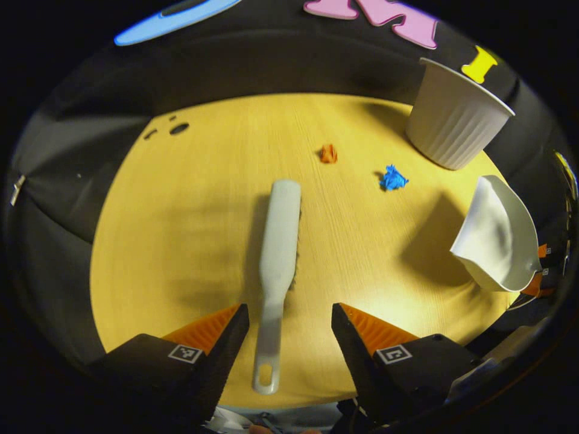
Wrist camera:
Pick the nearer of the spot at (270, 267) and the spot at (439, 145). spot at (270, 267)
Depth of the desktop at (190, 241) from the viewer, in mm? Number only. 246
How far away does the spot at (322, 280) sit from the point where this was shot, in mm? Number only. 222
How far does the camera sit from the spot at (334, 125), in mm? Number only. 377
How far is it from the spot at (439, 145) over to the desktop at (190, 241), in mm? Number only. 499
The spot at (137, 170) is how far from the camera, in mm? Number only. 324
Range to the spot at (152, 177), in mm? Number only. 309
